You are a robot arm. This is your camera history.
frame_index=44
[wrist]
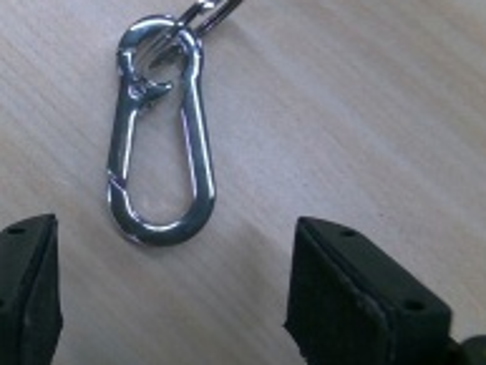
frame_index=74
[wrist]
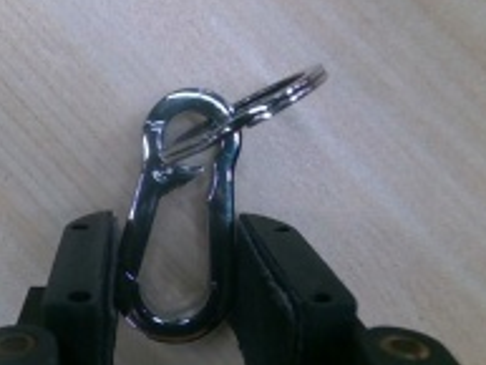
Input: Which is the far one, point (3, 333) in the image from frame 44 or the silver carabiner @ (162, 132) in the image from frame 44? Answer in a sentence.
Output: When point (3, 333) in the image from frame 44 and the silver carabiner @ (162, 132) in the image from frame 44 are compared by camera distance, the farther is the silver carabiner @ (162, 132) in the image from frame 44.
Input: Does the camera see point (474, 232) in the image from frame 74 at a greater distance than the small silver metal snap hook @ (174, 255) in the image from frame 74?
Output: Yes
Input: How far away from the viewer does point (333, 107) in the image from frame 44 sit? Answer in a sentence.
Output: Along the camera's viewing axis, point (333, 107) in the image from frame 44 is 131 mm out.
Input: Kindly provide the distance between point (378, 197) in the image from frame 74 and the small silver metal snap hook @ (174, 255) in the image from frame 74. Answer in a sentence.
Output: The straight-line distance between point (378, 197) in the image from frame 74 and the small silver metal snap hook @ (174, 255) in the image from frame 74 is 45 mm.
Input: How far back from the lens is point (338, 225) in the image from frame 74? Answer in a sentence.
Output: The estimated depth of point (338, 225) in the image from frame 74 from the camera is 116 mm.
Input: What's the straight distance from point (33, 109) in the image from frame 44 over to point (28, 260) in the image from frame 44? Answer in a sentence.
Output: Measured point to point, point (33, 109) in the image from frame 44 and point (28, 260) in the image from frame 44 are 52 mm apart.
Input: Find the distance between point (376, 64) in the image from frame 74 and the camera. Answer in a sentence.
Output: The depth at point (376, 64) in the image from frame 74 is 116 mm.
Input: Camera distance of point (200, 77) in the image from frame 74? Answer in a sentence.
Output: The distance from the camera to point (200, 77) in the image from frame 74 comes out to 109 mm.
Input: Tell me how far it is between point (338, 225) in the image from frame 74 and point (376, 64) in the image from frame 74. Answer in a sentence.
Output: distance from point (338, 225) in the image from frame 74 to point (376, 64) in the image from frame 74 is roughly 32 mm
